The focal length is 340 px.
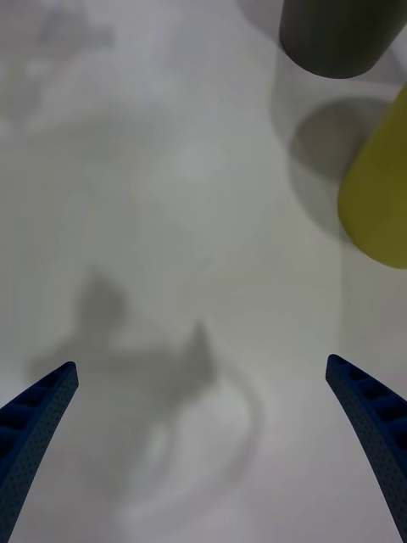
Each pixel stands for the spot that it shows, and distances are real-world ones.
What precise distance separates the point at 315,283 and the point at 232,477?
0.224 meters

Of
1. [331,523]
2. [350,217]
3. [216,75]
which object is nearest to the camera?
[331,523]

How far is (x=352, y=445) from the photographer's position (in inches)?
13.55

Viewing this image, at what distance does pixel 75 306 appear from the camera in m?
0.352

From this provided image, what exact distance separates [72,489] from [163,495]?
0.278 feet

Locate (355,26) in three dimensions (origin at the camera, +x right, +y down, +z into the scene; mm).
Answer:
(185, -293, 391)

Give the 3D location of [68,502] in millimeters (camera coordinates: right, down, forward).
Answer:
(-122, 211, 304)

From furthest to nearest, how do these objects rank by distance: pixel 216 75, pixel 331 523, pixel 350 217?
1. pixel 216 75
2. pixel 350 217
3. pixel 331 523

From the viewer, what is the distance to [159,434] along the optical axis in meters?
0.330

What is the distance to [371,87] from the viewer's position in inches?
18.33

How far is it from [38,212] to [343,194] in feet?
1.171

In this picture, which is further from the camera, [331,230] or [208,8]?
[208,8]

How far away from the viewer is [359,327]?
0.377 m

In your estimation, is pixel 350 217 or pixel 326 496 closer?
pixel 326 496

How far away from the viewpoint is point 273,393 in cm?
35.3

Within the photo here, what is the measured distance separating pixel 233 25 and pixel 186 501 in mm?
610

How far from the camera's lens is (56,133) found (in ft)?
1.325

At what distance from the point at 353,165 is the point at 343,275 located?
13.0cm

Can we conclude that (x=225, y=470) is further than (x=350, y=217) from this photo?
No

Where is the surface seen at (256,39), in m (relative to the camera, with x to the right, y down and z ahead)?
(0.082, -0.340, 0.478)

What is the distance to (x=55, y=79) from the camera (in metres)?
0.425

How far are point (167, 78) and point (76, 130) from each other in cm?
14.4

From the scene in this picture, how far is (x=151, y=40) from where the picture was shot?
1.511 feet
